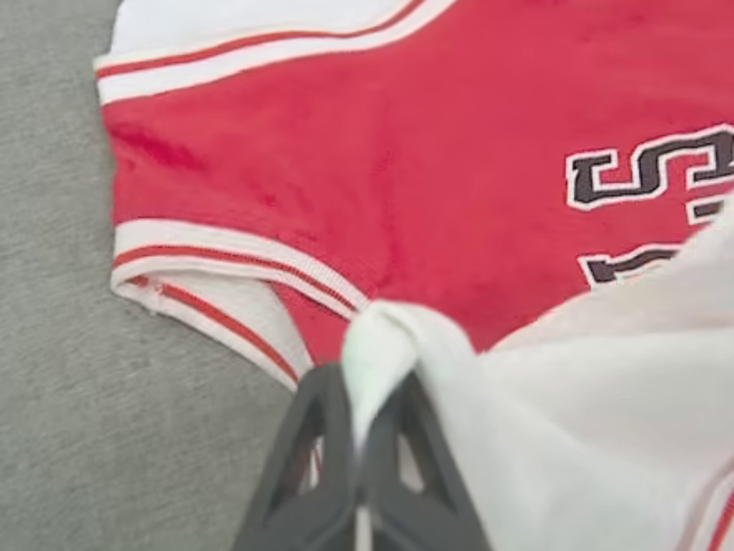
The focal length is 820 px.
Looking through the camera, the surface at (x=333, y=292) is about 24cm away.
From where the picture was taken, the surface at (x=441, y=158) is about 27cm away.
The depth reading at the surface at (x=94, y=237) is 26cm.
